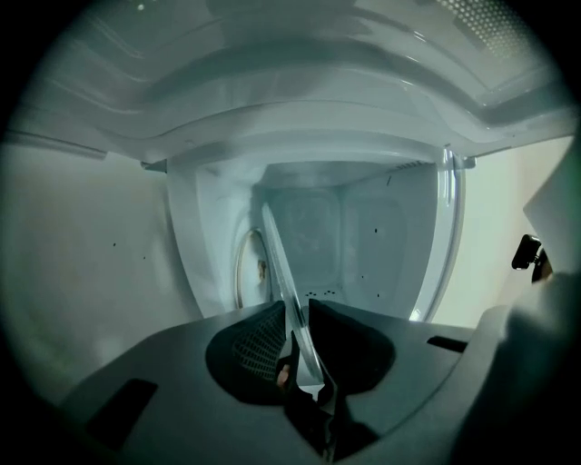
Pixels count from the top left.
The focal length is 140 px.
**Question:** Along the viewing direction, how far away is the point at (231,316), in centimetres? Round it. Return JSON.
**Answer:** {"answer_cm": 7}

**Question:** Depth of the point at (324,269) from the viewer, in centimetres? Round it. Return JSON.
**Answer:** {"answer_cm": 31}

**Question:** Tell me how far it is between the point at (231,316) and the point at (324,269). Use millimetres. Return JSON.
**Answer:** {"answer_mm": 267}

